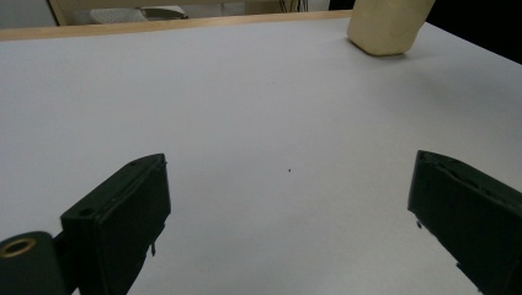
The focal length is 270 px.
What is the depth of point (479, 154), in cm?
25.7
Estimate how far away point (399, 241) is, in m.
0.181
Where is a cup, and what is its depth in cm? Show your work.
Pixel: (388, 28)
Endpoints: (349, 28), (420, 28)
Span in the image = 420 - 349 = 71 px
True span ≈ 9.7 cm
Distance = focal length * true span / span in the image = 270 * 9.7 / 71 = 36.9 cm
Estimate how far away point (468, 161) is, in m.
0.248
